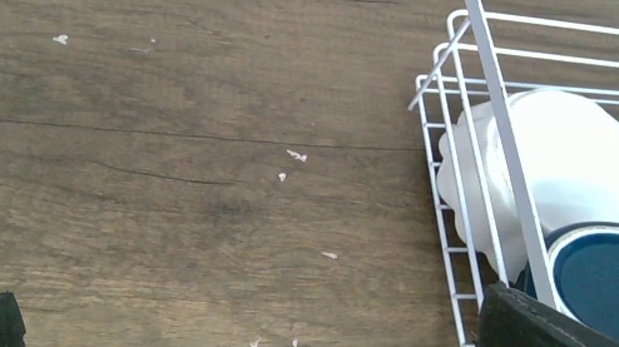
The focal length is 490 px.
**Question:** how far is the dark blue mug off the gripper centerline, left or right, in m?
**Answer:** Maybe 0.173 metres to the right.

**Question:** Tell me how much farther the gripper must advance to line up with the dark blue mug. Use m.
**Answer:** About 0.123 metres along the axis.

